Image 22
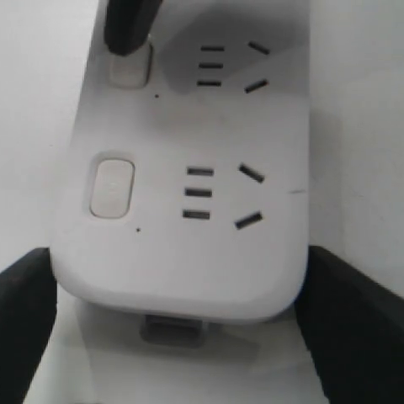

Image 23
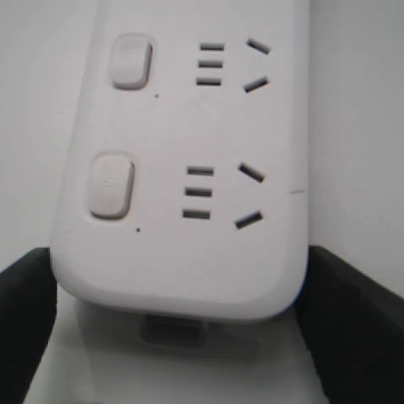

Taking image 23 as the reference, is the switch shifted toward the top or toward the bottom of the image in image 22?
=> Toward the bottom.
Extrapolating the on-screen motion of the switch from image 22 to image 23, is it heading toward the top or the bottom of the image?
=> The top.
